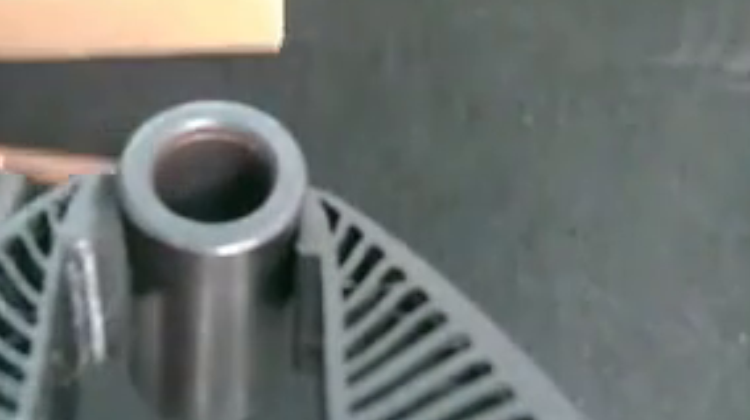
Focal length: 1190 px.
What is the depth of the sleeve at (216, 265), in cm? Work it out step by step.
Actual size ~ 1.7 cm
Edge pixels: (133, 265), (291, 265)
Apparent size = 291 - 133 = 158 px
Distance from the camera = focal length * actual size / apparent size = 1190 * 1.7 / 158 = 12.8 cm
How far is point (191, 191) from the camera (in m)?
0.136
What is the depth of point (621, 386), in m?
0.300
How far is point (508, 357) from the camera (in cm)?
10.2
